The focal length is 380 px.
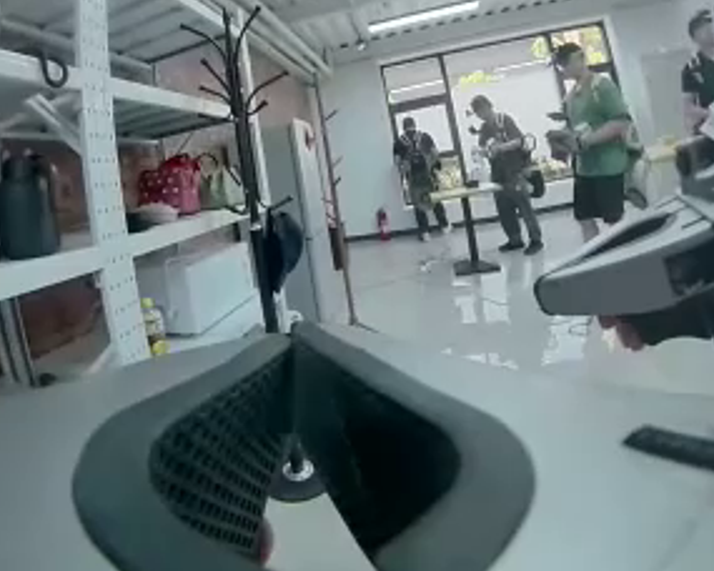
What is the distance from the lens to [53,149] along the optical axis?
111.4cm

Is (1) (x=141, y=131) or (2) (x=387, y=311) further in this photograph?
(2) (x=387, y=311)

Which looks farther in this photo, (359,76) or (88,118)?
(359,76)

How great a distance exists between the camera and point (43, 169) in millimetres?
576

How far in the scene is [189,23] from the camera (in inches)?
46.48

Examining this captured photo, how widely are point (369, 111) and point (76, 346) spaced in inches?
173.50

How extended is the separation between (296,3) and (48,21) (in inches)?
111.20

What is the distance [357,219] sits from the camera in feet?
16.596

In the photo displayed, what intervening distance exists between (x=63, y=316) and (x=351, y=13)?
387.8 cm

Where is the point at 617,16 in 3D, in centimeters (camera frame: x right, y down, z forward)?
(382.8, -329.8, 391.8)

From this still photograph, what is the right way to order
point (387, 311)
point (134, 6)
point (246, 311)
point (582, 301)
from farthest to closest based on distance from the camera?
point (387, 311), point (246, 311), point (134, 6), point (582, 301)

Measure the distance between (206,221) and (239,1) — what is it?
6.801 feet

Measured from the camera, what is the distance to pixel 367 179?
16.031ft

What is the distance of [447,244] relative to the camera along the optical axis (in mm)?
4501

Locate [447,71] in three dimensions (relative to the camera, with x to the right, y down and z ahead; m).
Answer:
(1.295, -2.718, 4.423)

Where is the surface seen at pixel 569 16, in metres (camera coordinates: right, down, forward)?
(3.099, -3.336, 4.012)

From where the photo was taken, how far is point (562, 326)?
2256 mm

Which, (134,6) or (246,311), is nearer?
(134,6)

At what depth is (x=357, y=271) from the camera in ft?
13.310

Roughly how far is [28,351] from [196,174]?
0.920 metres

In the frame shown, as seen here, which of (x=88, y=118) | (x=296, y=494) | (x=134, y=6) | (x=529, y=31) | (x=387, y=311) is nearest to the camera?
(x=88, y=118)

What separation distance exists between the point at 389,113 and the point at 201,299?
4162 mm

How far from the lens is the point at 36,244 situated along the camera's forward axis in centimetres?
60.3
